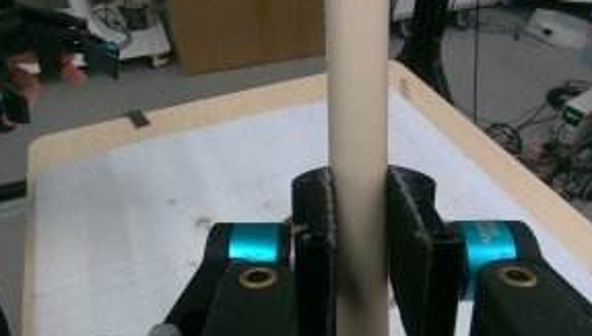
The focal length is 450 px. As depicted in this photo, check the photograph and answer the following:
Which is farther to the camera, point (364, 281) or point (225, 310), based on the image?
point (364, 281)

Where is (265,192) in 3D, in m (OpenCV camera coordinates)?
(-0.035, 0.029, 0.522)

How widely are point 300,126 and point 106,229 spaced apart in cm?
27.9

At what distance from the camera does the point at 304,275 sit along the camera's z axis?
0.075m

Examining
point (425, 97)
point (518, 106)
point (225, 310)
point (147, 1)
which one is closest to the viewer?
point (225, 310)

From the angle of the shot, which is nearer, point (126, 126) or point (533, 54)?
point (126, 126)

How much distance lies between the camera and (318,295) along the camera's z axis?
0.076 metres

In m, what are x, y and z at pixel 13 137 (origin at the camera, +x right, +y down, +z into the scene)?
(-1.046, -0.113, 1.700)

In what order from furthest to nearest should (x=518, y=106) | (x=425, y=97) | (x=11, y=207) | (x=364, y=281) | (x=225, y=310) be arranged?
(x=518, y=106), (x=11, y=207), (x=425, y=97), (x=364, y=281), (x=225, y=310)

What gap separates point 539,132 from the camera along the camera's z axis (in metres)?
1.710

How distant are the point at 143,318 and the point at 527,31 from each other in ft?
8.472

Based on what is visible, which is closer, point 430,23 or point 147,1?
point 430,23

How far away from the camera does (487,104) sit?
188.5cm

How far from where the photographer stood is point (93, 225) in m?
0.490

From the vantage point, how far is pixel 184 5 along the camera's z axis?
1.861 meters

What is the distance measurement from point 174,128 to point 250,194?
0.195m

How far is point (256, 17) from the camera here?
6.498 ft

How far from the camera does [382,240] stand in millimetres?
108

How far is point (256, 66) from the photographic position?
2.100m

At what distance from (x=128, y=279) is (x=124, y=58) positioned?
1758 mm

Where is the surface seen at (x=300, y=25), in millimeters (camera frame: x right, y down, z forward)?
(21, -645, 2068)

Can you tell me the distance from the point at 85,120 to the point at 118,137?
4.226ft

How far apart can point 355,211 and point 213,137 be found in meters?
0.523
